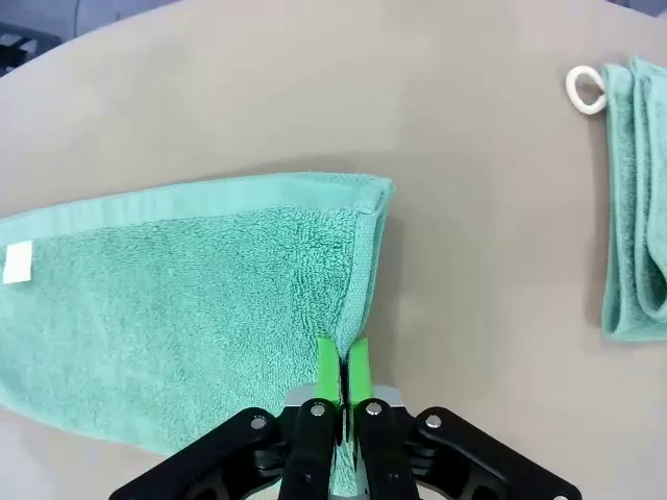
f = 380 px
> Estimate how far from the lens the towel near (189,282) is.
19.0 centimeters
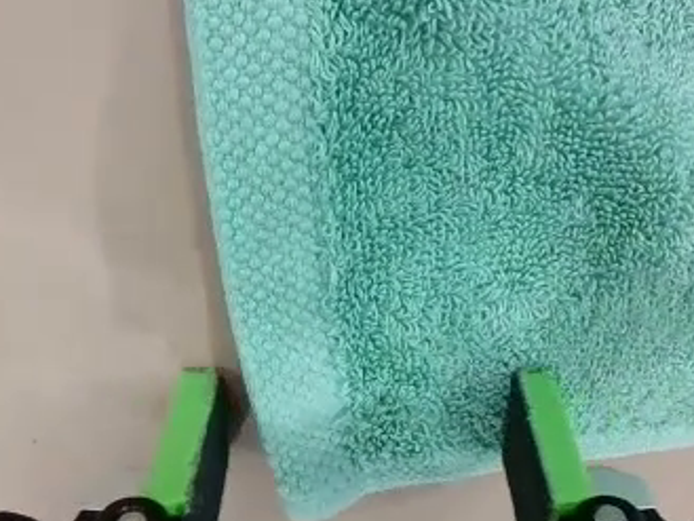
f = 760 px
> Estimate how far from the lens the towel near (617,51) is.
12.2 centimeters
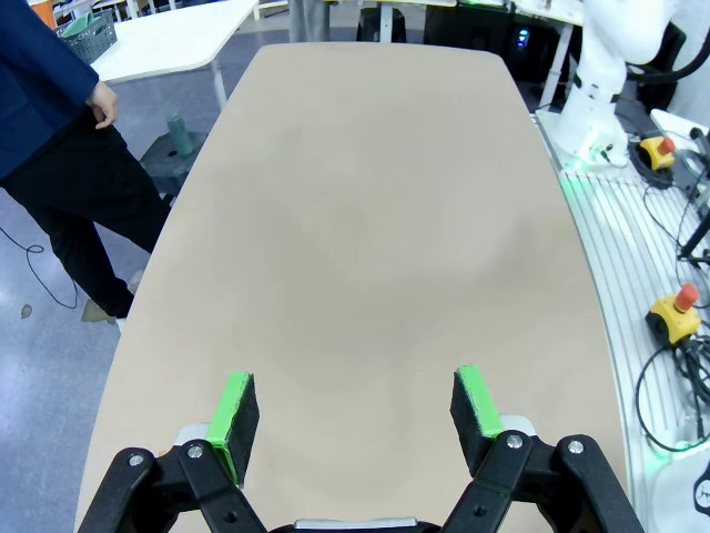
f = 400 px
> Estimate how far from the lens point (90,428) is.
119.3 centimeters
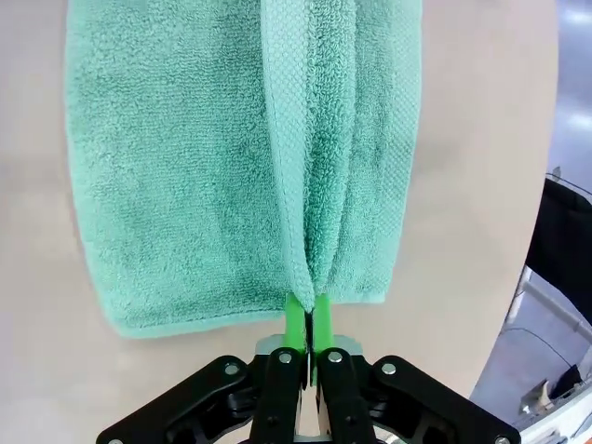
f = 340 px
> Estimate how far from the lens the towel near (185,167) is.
14.2 centimeters
